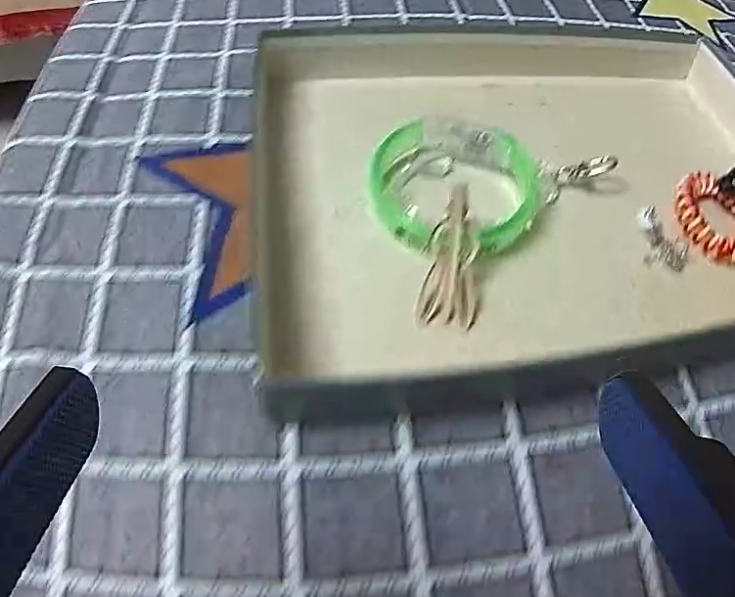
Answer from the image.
How far would I have to move to get from pixel x=98, y=149 to pixel x=41, y=499 in a straight line (centimeters)? Reply in plain English. -> ~24.2 cm
Where along the depth axis is pixel x=494, y=549, counting from the camera (centimeters)? Reply in plain English. -> That's 18.5 cm.
Camera distance of pixel x=646, y=110 (centimeters)? Reply in plain English. -> Roughly 32.8 cm.
Please report the distance between the lens and pixel x=98, y=149. Answer in centimeters. Reply in plain English. -> Roughly 28.3 cm.
As seen in the photo, which lies farther from the camera: pixel x=41, y=499 or pixel x=329, y=223? Reply in plain English. -> The more distant is pixel x=329, y=223.
Give me the range from the camera to pixel x=621, y=267. Answer in centimeters. Reply in plain English. -> About 25.3 cm from the camera.
How far away from the viewer does pixel x=63, y=75 sit (centimeters)? Reply in plain English. -> The camera is 31.5 cm from pixel x=63, y=75.
